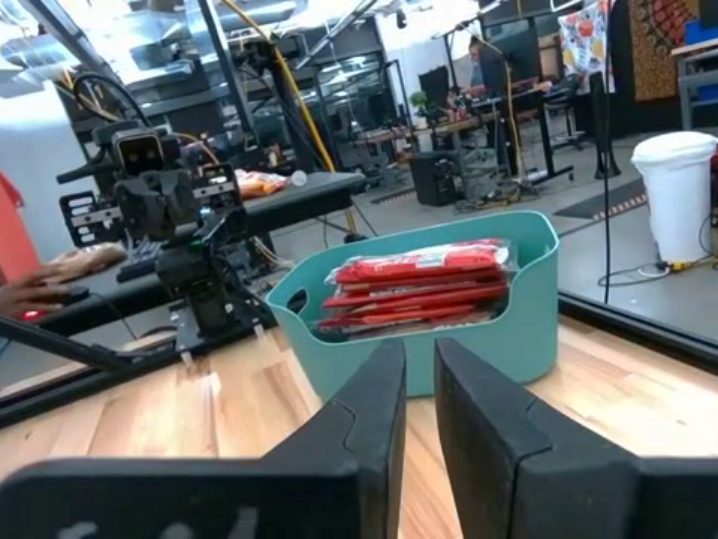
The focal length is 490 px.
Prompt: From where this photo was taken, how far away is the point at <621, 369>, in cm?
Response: Roughly 41.8 cm.

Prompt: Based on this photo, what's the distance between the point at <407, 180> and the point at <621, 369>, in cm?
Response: Straight line: 518.0 cm.

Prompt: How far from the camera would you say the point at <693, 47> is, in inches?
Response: Estimated at 137.2 in.

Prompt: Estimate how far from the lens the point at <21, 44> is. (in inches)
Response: 180.0 in.

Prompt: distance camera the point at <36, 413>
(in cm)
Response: Looks like 66.4 cm.

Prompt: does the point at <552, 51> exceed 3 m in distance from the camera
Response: yes

